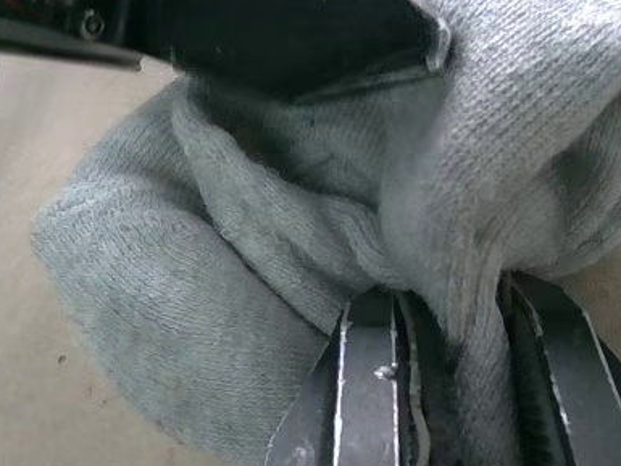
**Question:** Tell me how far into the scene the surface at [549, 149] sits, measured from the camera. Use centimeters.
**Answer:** 6.8 centimeters

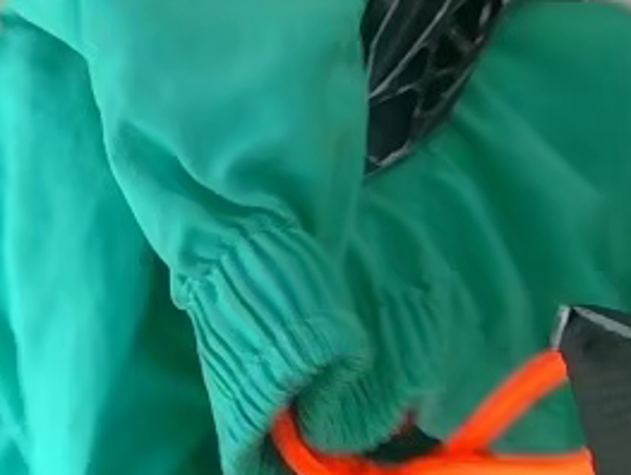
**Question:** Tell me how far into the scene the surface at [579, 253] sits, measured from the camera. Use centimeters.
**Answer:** 21.9 centimeters

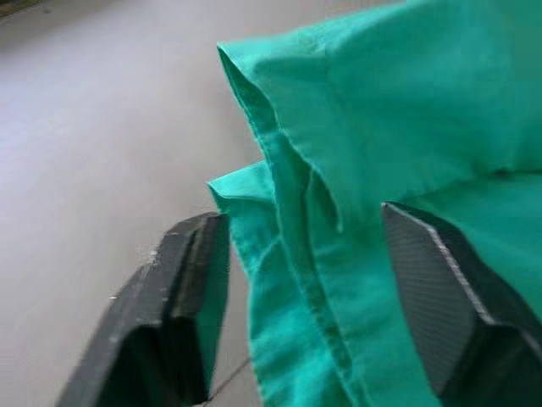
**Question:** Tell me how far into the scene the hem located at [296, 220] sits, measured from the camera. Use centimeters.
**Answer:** 10.8 centimeters

